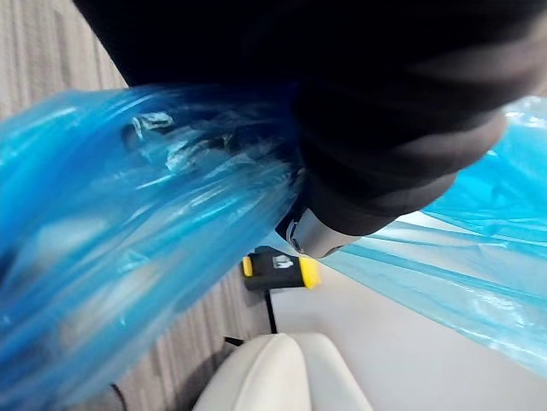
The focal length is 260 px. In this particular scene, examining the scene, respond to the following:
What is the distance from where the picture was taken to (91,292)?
0.108 meters

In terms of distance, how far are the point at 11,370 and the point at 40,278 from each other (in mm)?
47

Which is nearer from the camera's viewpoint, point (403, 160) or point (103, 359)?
point (403, 160)

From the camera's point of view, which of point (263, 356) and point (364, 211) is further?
point (263, 356)

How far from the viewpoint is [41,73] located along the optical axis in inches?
26.35

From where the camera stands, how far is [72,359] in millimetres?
157

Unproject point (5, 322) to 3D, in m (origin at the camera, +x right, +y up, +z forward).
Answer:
(-0.105, -0.041, 0.097)

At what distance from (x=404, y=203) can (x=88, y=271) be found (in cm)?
12.5

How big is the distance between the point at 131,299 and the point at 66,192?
0.052 m

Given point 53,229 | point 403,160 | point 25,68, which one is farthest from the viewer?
point 25,68

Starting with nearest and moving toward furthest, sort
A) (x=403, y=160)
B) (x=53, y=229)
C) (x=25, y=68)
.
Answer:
(x=403, y=160)
(x=53, y=229)
(x=25, y=68)

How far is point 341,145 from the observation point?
74 millimetres

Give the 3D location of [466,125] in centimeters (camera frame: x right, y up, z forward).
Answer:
(4.6, 2.2, 6.4)

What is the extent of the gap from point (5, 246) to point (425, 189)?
13.4cm

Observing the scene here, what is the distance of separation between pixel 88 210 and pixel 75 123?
0.095 ft

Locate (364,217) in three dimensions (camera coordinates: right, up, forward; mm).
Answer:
(29, -1, 90)

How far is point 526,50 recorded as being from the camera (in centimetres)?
5.1

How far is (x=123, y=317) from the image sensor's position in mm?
113

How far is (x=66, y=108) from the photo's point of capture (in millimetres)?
86

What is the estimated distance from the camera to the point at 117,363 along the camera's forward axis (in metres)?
0.123

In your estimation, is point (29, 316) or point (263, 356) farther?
point (263, 356)

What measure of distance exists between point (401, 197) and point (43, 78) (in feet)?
3.128

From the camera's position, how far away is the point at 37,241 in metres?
0.097
